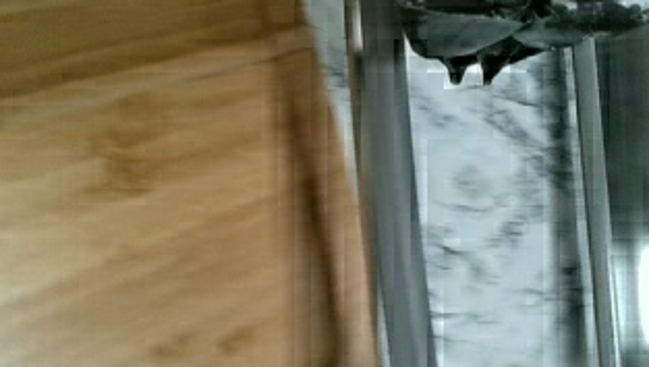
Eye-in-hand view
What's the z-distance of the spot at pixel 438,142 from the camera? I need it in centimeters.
28.7 cm.
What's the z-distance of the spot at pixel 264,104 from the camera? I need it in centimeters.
21.7 cm.
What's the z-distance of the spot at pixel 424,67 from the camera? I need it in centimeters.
28.4 cm.
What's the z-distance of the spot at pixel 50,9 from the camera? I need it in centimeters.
18.1 cm.
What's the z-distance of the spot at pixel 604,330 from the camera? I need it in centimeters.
30.8 cm.
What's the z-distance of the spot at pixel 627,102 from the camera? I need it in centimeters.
30.4 cm.
